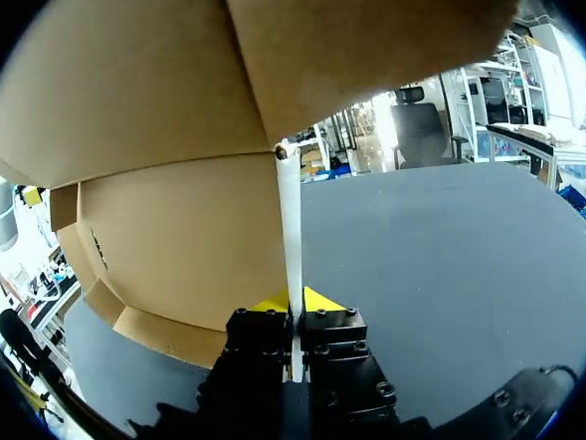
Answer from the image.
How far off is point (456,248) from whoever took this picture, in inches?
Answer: The camera is 7.5 inches from point (456,248).
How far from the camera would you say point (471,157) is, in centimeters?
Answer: It's about 183.4 centimeters away.
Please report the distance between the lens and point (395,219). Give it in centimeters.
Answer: 29.2 centimeters from the camera.
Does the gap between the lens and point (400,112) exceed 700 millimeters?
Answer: yes
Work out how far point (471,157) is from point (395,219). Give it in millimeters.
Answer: 2697 millimeters
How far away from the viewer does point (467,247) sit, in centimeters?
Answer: Estimated at 18.3 centimeters.
